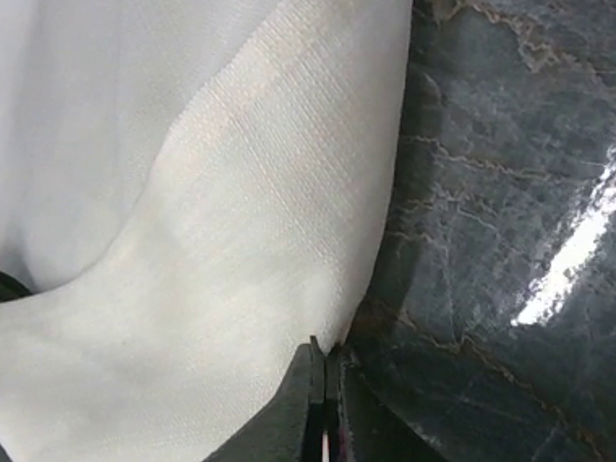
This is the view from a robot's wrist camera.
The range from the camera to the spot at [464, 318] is 13 cm.
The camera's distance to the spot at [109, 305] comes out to 22 cm.
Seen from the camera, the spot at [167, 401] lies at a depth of 19 cm.
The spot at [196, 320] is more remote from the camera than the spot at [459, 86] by 6 cm.
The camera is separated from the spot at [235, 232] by 16 cm.
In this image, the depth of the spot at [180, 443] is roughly 18 cm.
